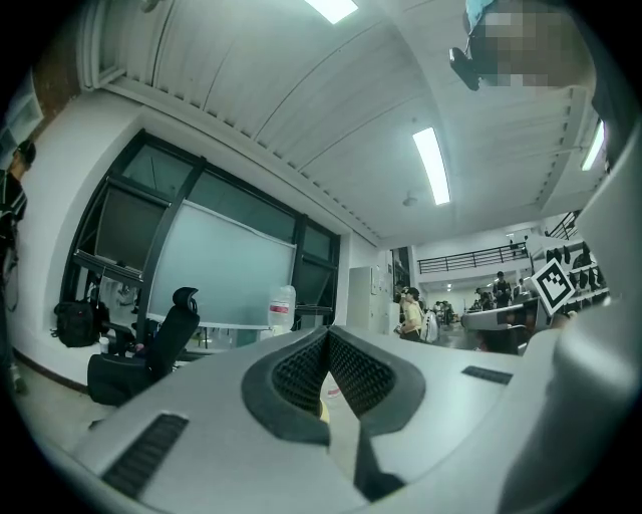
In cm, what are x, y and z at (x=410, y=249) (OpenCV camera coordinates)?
(450.1, -28.4, 712.2)

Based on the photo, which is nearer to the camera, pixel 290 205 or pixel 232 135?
pixel 232 135

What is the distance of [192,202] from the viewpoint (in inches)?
51.12

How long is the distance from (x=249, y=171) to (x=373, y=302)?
8.247 feet

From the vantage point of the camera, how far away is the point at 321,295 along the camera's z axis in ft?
9.01

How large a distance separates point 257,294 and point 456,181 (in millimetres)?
3013

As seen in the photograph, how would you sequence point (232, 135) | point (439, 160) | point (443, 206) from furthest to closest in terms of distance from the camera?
point (443, 206) → point (232, 135) → point (439, 160)

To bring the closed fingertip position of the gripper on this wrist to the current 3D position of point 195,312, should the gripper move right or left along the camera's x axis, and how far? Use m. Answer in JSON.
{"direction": "left", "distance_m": 0.874}

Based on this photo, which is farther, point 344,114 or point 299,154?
point 299,154

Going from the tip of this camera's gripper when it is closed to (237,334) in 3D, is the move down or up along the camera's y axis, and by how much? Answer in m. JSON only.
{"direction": "down", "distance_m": 0.918}

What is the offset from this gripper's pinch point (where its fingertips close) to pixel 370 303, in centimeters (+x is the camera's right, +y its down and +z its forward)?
(71.6, 68.2, 206.5)

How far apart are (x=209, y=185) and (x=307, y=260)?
171.6 cm

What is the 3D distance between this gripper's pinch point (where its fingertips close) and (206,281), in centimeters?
176.5

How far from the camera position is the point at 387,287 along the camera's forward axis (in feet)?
8.84

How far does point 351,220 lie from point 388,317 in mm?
1960

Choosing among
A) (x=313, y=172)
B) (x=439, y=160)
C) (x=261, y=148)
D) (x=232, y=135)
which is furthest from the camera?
(x=313, y=172)

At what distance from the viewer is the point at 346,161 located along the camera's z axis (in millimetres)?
1714

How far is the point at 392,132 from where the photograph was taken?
1.25 meters

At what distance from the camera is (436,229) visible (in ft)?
9.10

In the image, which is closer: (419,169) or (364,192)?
(419,169)

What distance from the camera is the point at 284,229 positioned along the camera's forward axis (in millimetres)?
2290

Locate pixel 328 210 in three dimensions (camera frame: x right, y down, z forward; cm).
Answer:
(9.6, -72.8, 240.8)

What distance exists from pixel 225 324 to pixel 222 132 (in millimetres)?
2124

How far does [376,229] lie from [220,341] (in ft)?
11.10

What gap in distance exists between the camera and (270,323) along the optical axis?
1331mm

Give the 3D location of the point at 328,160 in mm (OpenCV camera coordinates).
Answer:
(74, -1195, 1728)

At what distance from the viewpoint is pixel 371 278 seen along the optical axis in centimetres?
231.0
